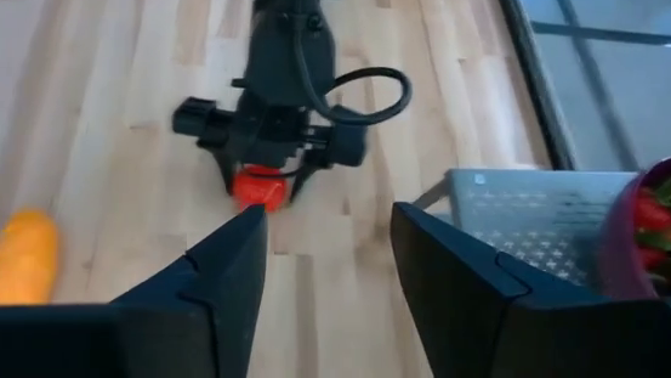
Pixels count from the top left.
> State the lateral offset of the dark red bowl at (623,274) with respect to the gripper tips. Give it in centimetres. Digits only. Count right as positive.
+19.5
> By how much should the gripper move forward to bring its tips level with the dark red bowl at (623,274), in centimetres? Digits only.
11.3
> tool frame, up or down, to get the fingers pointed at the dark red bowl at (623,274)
down
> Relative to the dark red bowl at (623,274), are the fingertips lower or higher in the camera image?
higher
